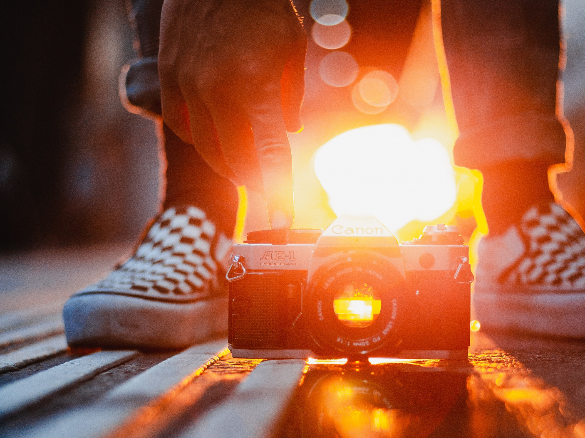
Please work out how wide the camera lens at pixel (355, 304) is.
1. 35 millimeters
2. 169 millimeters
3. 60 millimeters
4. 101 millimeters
3
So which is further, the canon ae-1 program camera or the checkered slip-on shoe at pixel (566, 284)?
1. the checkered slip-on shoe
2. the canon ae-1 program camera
1
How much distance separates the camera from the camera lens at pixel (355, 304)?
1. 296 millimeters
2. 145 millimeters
1
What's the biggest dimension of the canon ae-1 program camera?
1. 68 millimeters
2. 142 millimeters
2
